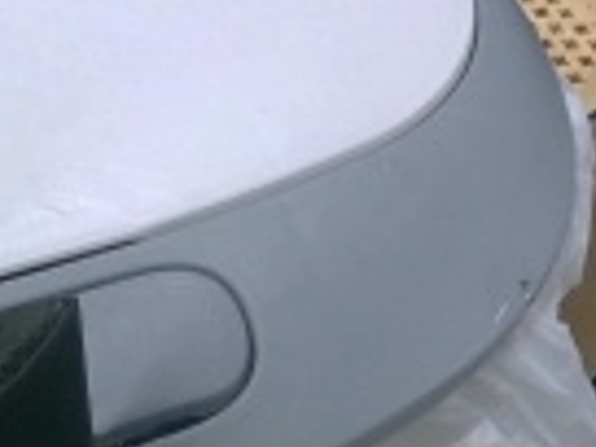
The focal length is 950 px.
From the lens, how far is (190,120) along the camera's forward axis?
5.76 inches

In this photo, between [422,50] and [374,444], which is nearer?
[374,444]

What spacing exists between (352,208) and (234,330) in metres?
0.026

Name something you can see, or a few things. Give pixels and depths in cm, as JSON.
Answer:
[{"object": "oval press panel", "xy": [155, 361], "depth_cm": 12.3}]

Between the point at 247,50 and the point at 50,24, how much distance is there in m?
0.032

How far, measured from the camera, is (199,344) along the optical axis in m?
0.124

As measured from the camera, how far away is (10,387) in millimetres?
79

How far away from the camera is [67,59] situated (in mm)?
154

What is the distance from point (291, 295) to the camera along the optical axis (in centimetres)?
12.8

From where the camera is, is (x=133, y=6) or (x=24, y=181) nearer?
(x=24, y=181)

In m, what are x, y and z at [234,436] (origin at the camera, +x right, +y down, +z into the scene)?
(-0.008, 0.027, 0.119)

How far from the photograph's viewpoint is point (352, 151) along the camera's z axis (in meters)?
0.143

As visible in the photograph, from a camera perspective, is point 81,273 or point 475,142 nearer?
point 81,273

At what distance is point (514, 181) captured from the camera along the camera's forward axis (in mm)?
146

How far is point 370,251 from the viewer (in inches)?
5.27

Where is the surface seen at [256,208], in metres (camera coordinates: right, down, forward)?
(-0.006, -0.002, 0.135)

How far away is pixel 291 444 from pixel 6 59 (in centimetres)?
7.7

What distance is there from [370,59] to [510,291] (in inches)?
1.81
